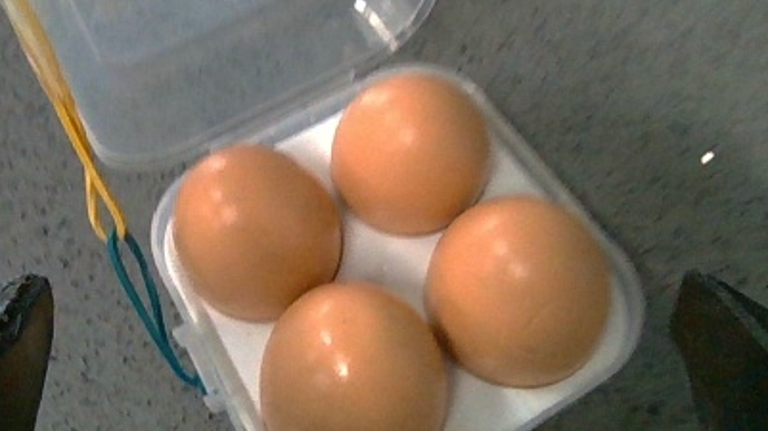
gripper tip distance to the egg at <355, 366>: 2 inches
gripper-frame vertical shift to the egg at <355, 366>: down by 2 inches
